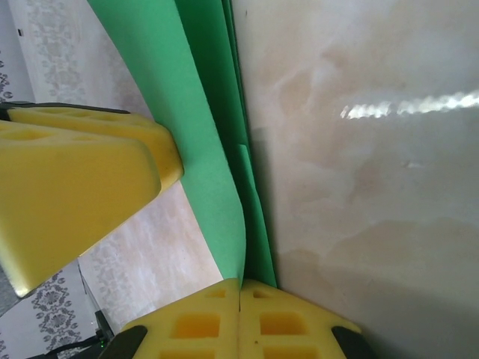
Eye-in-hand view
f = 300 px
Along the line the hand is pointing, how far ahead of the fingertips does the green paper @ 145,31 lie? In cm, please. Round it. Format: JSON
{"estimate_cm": 3}
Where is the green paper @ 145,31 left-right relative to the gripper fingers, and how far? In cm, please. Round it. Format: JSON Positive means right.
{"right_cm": -3}
